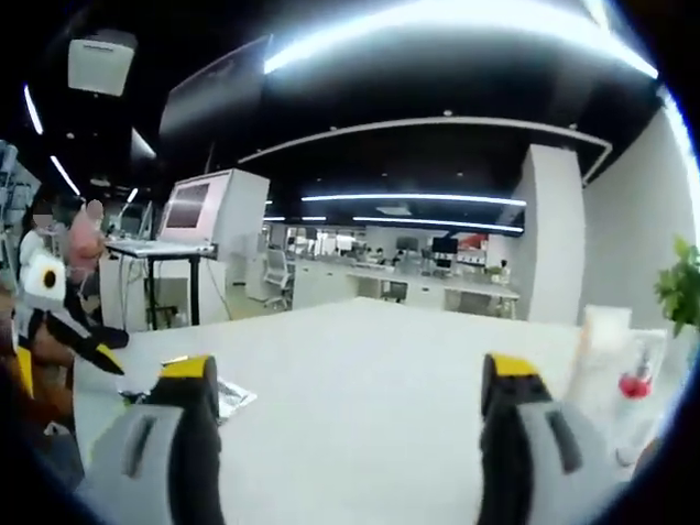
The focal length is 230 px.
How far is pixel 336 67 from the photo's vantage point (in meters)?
1.749

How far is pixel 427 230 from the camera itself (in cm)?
489.7

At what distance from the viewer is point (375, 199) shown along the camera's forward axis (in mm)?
4948

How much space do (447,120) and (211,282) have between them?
3.057 metres

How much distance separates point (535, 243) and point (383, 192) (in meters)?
3.268

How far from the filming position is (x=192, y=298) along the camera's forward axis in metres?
0.716

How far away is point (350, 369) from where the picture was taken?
398 millimetres

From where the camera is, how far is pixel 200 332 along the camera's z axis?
432mm

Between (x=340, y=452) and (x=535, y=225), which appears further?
(x=535, y=225)

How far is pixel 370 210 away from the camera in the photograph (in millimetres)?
5001

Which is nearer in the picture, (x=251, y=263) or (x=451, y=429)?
(x=451, y=429)

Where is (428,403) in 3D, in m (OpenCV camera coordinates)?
(0.120, 0.214, 0.289)

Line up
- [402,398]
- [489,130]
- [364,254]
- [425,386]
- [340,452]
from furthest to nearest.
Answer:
[364,254] → [489,130] → [425,386] → [402,398] → [340,452]

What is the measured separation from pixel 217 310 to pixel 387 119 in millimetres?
2961

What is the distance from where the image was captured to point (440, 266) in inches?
187.43

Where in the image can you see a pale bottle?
(625, 378)

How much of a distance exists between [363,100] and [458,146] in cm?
150.2

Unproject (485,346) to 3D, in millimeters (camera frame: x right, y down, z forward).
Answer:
(378, 233, 534)
